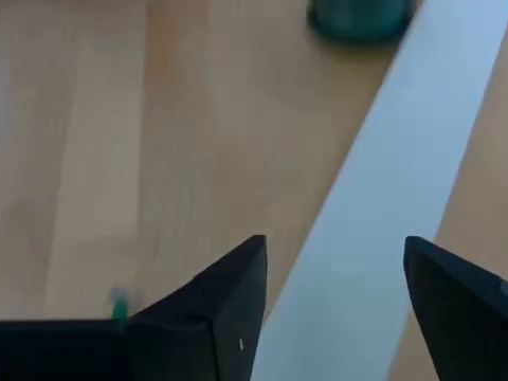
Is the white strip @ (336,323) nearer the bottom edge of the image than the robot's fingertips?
yes
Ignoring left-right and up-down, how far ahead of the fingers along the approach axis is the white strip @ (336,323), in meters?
~0.027 m
